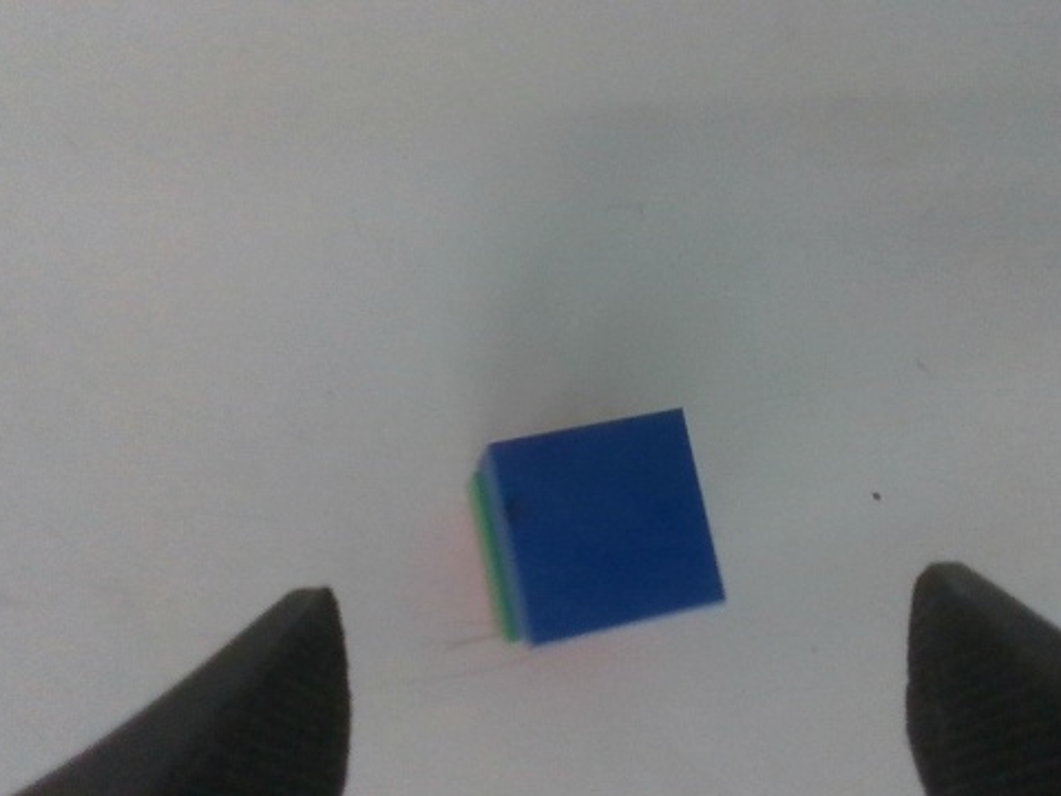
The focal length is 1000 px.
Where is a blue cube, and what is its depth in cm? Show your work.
Location: (591, 509)
Opposite edges: (570, 430), (614, 624)
Size in pixels = sqrt((614 - 570)**2 + (624 - 430)**2) = 199 px
Real size ~ 4.9 cm
Distance from the camera = focal length * real size / size in pixels = 1000 * 4.9 / 199 = 24.6 cm
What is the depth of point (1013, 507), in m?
0.418
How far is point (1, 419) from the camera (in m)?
0.361
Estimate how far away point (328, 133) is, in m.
0.400
